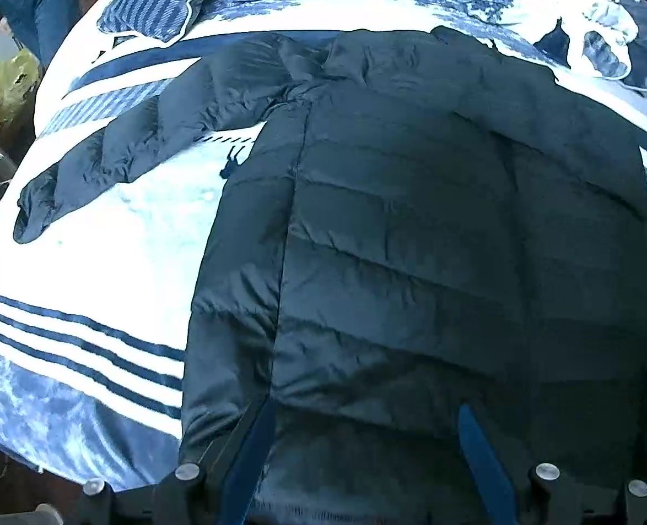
How much is the distance from the spot at [225, 45] to the dark quilted puffer jacket seen at [418, 226]?
A. 19.8cm
B. 43.0cm
C. 202.5cm
D. 93.3cm
=> B
Give the depth of the spot at [479, 108] relative to the camera.
A. 38.5cm
B. 76.1cm
=> A
What distance is the spot at [225, 45] from the camera at?
A. 22.8cm
B. 44.0cm
C. 85.1cm
=> B
how far the spot at [479, 108] from the spot at [259, 371]
A. 41.3cm
B. 65.9cm
=> A
